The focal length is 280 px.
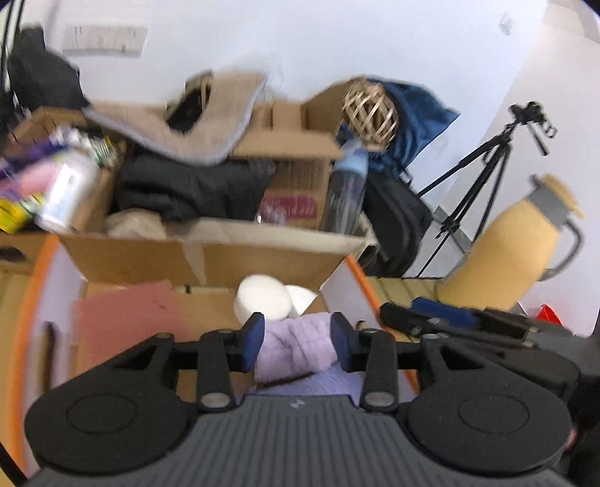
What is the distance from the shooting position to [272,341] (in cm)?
24.3

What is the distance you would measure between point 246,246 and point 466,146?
120.5 centimetres

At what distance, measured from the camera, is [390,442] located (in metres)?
0.045

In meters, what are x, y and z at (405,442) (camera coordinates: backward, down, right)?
(-0.045, 0.039, 0.022)

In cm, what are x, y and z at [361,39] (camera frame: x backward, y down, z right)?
(-64.0, -62.7, 18.6)

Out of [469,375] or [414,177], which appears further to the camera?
[414,177]

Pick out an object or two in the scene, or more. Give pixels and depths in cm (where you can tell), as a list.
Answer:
- tan jug (514, 244): 33.8 cm
- beige mat (205, 136): 37.6 cm
- folded lilac towel (296, 348): 24.6 cm
- pink cloth (128, 318): 20.2 cm
- water bottle (347, 187)
- large cardboard box (210, 255): 26.9 cm

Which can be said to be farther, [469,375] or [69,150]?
[69,150]

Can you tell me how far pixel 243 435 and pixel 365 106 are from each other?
775mm

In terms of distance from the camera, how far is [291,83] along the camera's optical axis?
0.701 metres

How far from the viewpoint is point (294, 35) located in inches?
23.55

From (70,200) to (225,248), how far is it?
6.62 inches

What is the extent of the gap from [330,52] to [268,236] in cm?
62.8

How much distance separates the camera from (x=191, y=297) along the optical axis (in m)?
0.284

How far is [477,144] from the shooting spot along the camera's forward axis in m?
1.043

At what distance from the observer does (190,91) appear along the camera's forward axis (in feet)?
1.564

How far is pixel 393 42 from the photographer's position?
662mm
